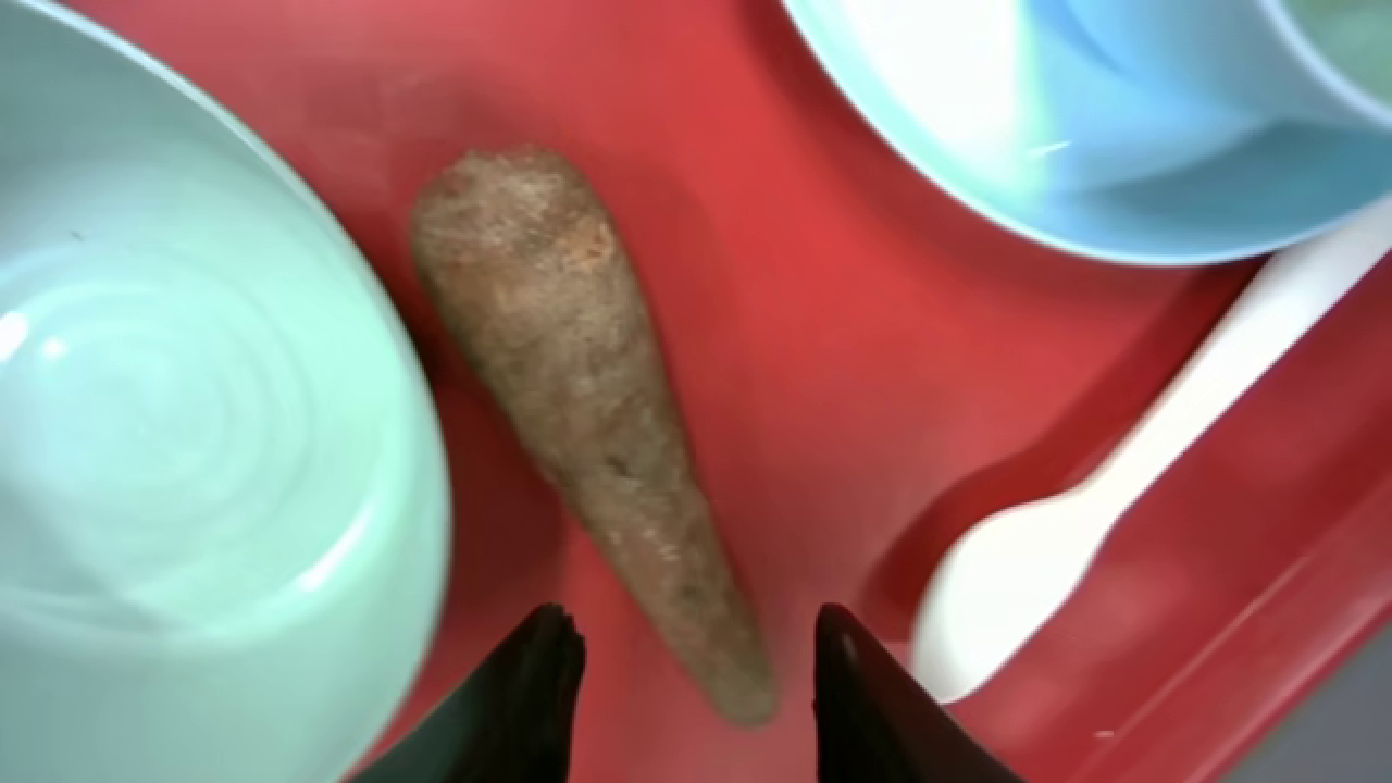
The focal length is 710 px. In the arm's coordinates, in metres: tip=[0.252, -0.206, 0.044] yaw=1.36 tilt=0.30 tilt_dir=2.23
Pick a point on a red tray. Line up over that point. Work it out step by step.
Red tray: at (873, 392)
Spot straight below the gripper: (653, 539)
Error right in the picture: about 0.051 m
Error up in the picture: about 0.020 m
Picture right, in the arm's axes = (cos(yaw), sin(yaw)) = (cos(1.36), sin(1.36)) = (0.209, 0.978)
Picture up, in the arm's axes = (-sin(yaw), cos(yaw)) = (-0.978, 0.209)
Move = error right * picture right + error up * picture up = 0.051 * (0.209, 0.978) + 0.020 * (-0.978, 0.209) = (-0.009, 0.054) m
Goal = tip + move = (0.252, -0.206) + (-0.009, 0.054) = (0.243, -0.152) m
Length of the move = sqrt((-0.009)^2 + 0.054^2) = 0.055 m
Lined up to begin with (within 0.02 m)? 0.055 >= 0.02, so no
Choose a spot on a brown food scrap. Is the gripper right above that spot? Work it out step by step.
Brown food scrap: at (579, 414)
Spot straight below the gripper: (653, 539)
Error right in the picture: about -0.012 m
Error up in the picture: about 0.025 m
Picture right, in the arm's axes = (cos(yaw), sin(yaw)) = (cos(1.36), sin(1.36)) = (0.209, 0.978)
Picture up, in the arm's axes = (-sin(yaw), cos(yaw)) = (-0.978, 0.209)
Move = error right * picture right + error up * picture up = -0.012 * (0.209, 0.978) + 0.025 * (-0.978, 0.209) = (-0.027, -0.007) m
Goal = tip + move = (0.252, -0.206) + (-0.027, -0.007) = (0.225, -0.213) m
Length of the move = sqrt((-0.027)^2 + (-0.007)^2) = 0.028 m
Lined up (within 0.02 m)? 0.028 >= 0.02, so no
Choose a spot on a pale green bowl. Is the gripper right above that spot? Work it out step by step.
Pale green bowl: at (177, 436)
Spot straight below the gripper: (653, 539)
Error right in the picture: about -0.085 m
Error up in the picture: about 0.017 m
Picture right, in the arm's axes = (cos(yaw), sin(yaw)) = (cos(1.36), sin(1.36)) = (0.209, 0.978)
Picture up, in the arm's axes = (-sin(yaw), cos(yaw)) = (-0.978, 0.209)
Move = error right * picture right + error up * picture up = -0.085 * (0.209, 0.978) + 0.017 * (-0.978, 0.209) = (-0.034, -0.080) m
Goal = tip + move = (0.252, -0.206) + (-0.034, -0.080) = (0.218, -0.286) m
Length of the move = sqrt((-0.034)^2 + (-0.080)^2) = 0.087 m
Lined up (within 0.02 m)? 0.087 >= 0.02, so no
